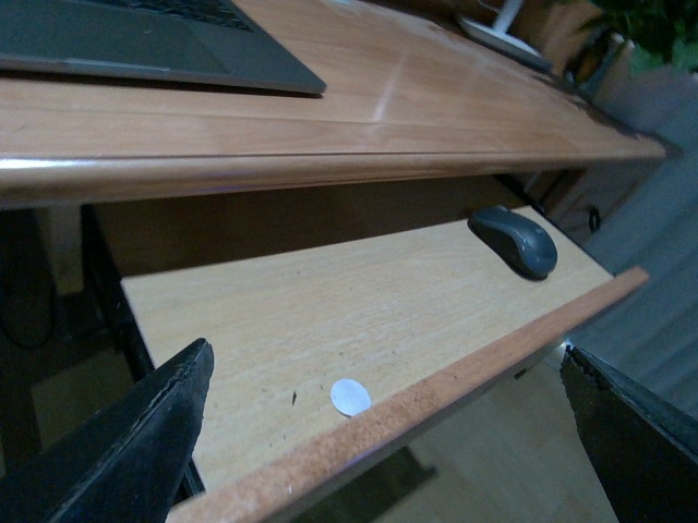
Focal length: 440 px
Give the pixel coordinates of a small white sticker.
Answer: 349,397
Tell me how far into the scene pixel 390,154 sits, measured from the camera. [meters] Roughly is fine.
Answer: 0.32 m
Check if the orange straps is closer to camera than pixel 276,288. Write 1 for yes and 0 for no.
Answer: not in frame
